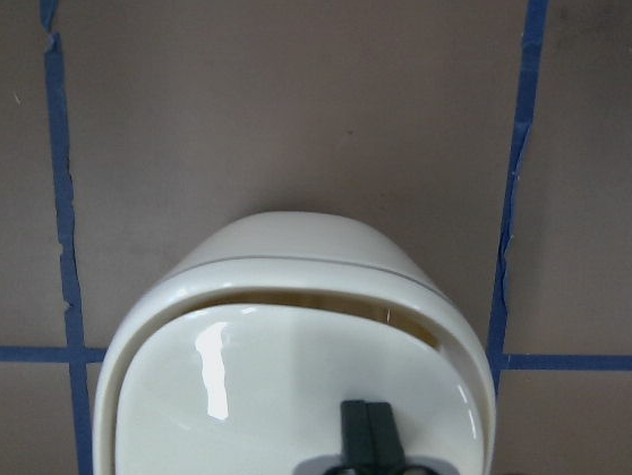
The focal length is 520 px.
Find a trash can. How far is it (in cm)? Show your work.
Pixel: (291, 279)
Endpoints: (99, 372), (481, 346)
Size in the image = √((481 − 99)² + (372 − 346)²) = 383 px
Real size ≈ 12.1 cm
Depth = focal length × real size / size in the image = 520 × 12.1 / 383 = 16.4 cm
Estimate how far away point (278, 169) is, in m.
0.281
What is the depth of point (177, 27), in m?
0.262
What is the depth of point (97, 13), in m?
0.258
